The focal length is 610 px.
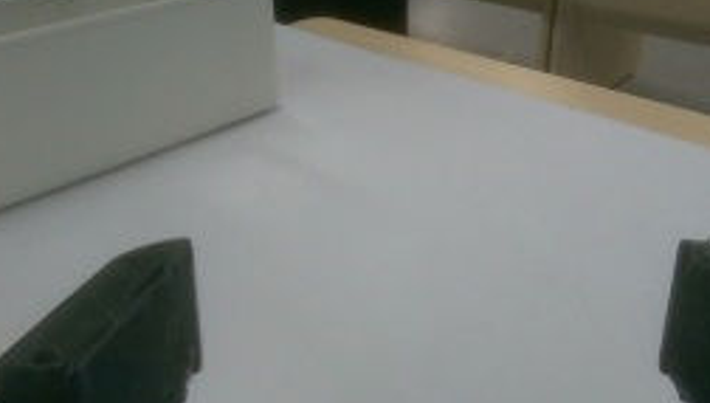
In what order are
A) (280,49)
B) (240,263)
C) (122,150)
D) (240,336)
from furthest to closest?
(280,49) > (122,150) > (240,263) > (240,336)

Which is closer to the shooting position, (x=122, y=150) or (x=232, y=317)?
(x=232, y=317)

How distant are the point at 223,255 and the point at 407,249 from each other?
9.4 centimetres

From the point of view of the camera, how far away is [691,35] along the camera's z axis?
1.53 m

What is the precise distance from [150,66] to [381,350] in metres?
0.24

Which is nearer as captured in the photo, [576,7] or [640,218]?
[640,218]

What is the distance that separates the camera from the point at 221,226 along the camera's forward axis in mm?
337

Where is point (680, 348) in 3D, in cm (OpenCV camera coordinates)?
(4.9, 2.2, 9.0)

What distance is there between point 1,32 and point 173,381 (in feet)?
1.35

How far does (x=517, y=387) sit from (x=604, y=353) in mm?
41

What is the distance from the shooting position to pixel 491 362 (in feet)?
0.80

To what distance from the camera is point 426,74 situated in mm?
510

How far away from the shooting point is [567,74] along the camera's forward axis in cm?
188.2

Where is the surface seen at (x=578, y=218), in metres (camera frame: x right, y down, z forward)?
(0.120, 0.009, 0.323)

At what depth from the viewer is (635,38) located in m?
2.12

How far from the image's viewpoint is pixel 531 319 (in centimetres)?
26.1

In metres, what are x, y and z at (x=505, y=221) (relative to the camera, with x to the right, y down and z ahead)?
(0.081, 0.011, 0.326)

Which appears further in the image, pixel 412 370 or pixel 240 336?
pixel 240 336

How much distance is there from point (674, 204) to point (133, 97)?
32.3cm

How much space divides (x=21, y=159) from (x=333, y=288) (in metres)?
0.20

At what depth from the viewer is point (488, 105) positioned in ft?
1.49

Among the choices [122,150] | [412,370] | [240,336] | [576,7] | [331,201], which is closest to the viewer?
[412,370]

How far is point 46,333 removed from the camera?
67mm
